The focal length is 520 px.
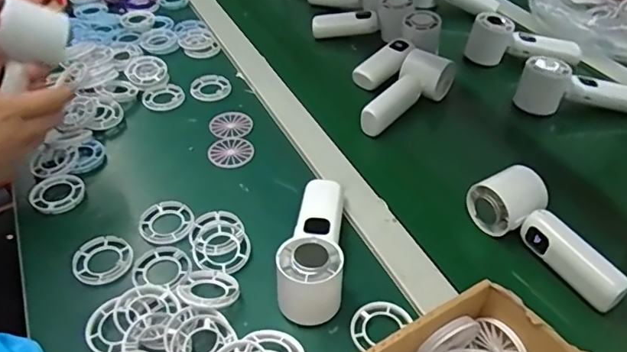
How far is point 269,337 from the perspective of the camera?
415 millimetres

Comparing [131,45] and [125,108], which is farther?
[131,45]

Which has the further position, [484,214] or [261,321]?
[484,214]

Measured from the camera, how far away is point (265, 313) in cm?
44.2

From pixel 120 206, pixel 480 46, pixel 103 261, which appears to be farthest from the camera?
pixel 480 46

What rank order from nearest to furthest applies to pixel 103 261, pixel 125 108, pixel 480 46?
pixel 103 261 < pixel 125 108 < pixel 480 46

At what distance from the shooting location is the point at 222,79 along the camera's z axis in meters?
0.71

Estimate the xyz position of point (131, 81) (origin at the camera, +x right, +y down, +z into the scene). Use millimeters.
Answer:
(-239, -125, 690)

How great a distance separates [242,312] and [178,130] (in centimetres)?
27.6

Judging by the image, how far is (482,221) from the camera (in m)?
0.51

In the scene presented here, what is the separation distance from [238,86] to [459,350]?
18.21 inches

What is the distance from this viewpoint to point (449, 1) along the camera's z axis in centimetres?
87.7

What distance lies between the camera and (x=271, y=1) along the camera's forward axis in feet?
3.10

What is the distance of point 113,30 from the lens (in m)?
0.80

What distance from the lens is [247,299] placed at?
45.9cm

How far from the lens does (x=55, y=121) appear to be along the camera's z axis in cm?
51.2

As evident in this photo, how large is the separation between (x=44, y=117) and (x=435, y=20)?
523 mm

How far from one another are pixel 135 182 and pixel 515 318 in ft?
1.34

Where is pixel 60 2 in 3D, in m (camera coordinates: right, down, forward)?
(-0.419, -0.287, 0.871)

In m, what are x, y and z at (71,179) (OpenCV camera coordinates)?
(-0.254, 0.004, 0.549)

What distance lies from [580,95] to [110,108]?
22.83 inches

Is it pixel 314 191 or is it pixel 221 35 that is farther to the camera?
pixel 221 35

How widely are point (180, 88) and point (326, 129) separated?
0.658 feet
